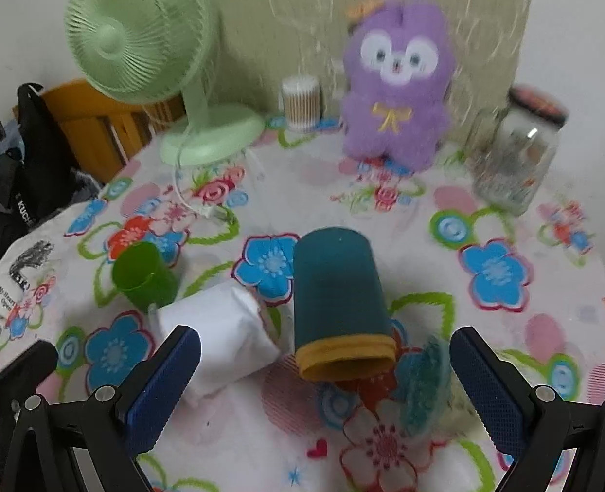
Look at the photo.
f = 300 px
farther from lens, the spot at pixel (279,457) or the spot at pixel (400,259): the spot at pixel (400,259)
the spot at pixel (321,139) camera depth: 0.404 m
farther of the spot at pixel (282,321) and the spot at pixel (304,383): the spot at pixel (282,321)
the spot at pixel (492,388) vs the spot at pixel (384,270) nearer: the spot at pixel (492,388)
